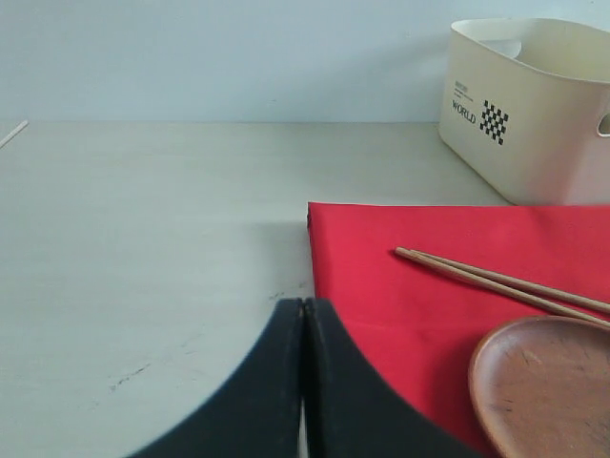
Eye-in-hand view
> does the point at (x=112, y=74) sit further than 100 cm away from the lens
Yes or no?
no
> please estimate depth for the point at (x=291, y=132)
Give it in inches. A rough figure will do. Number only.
25
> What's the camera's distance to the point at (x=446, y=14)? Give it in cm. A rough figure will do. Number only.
58
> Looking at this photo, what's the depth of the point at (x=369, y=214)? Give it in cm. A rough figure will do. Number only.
45
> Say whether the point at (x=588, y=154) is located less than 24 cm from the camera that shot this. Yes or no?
no
